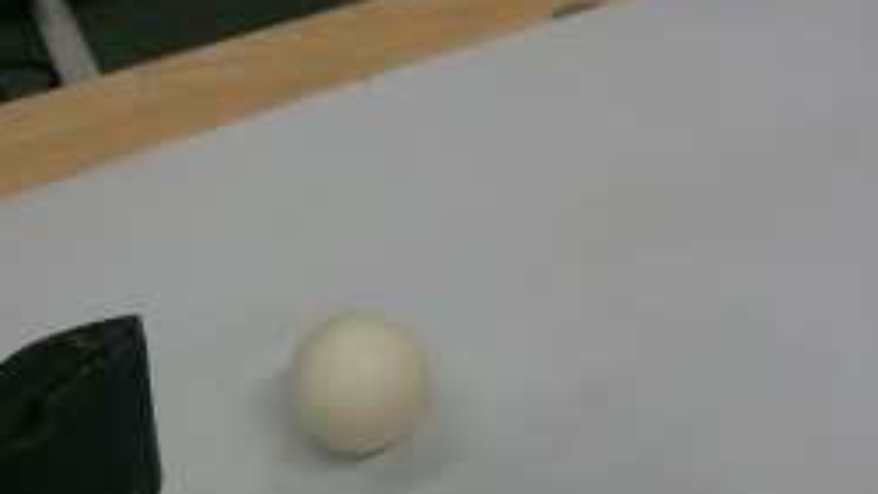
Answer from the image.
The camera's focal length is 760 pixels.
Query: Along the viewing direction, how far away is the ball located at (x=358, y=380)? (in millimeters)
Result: Close to 202 millimeters.
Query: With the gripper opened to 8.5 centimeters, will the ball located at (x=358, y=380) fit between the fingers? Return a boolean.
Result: True
